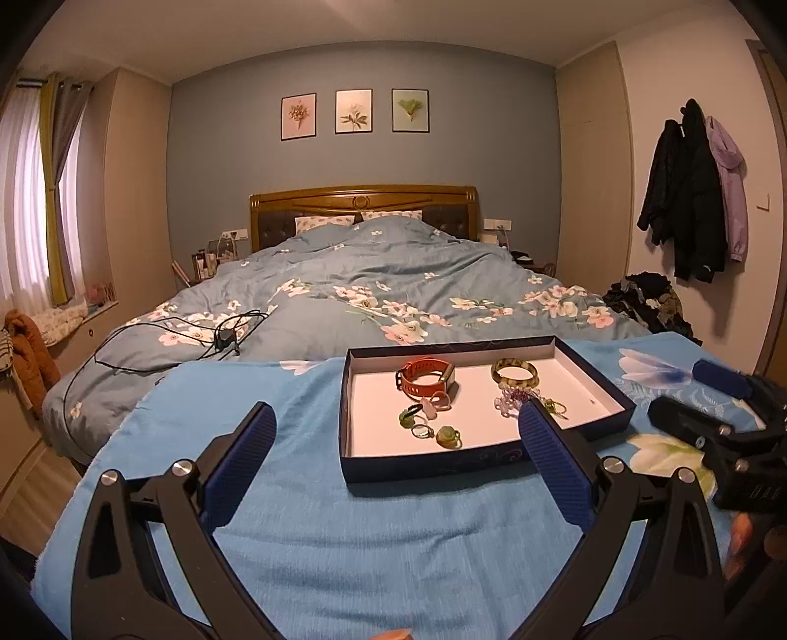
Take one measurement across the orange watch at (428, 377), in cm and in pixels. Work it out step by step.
Actual size ~ 6.7 cm
Endpoints: (395, 376), (454, 378)
Size in pixels = sqrt((454 - 395)**2 + (378 - 376)**2) = 59 px
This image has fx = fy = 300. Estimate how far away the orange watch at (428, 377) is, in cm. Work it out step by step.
Depth = focal length * actual size / size in pixels = 300 * 6.7 / 59 = 34.1 cm
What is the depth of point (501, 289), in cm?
108.2
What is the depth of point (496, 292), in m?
1.075
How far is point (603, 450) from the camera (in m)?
0.224
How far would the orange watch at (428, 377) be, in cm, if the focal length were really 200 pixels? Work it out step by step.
Depth = focal length * actual size / size in pixels = 200 * 6.7 / 59 = 22.7 cm
